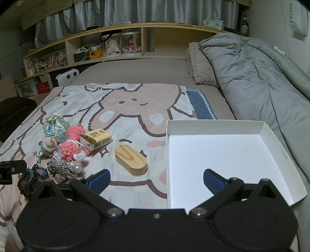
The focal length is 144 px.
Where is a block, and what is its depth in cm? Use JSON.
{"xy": [131, 160], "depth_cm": 31.7}
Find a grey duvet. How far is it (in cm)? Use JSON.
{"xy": [261, 77], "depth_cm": 49.7}
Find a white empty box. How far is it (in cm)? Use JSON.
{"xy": [279, 153], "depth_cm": 28.9}
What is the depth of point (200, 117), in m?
0.47
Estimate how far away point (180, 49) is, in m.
1.19
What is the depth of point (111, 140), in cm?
38.4
